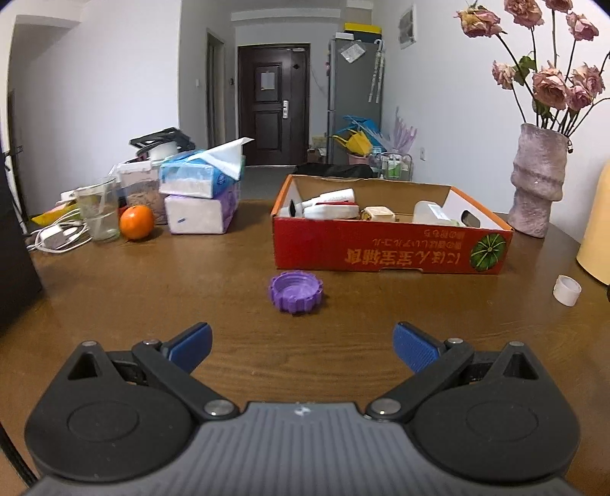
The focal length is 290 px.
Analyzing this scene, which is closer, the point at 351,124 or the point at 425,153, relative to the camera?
the point at 425,153

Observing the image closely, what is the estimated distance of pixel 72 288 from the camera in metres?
0.300

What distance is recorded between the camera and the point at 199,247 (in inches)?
16.22

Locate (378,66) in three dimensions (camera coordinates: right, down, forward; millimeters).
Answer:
(779, -1940, 2422)

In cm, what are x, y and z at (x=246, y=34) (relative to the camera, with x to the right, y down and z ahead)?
(-91.8, -349.9, 349.5)

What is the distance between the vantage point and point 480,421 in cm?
4.7

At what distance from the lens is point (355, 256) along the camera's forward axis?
1.119ft

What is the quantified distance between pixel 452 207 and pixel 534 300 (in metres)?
0.254

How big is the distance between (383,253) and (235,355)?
0.682 feet

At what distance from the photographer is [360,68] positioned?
2.451 m

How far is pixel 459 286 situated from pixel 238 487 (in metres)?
0.354

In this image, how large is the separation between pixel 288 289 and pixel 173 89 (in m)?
2.669

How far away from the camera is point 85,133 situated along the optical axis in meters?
2.178

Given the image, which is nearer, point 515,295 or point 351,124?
point 515,295

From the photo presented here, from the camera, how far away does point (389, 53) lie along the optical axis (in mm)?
2156

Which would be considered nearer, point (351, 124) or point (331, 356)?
point (331, 356)

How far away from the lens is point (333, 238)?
32.8cm
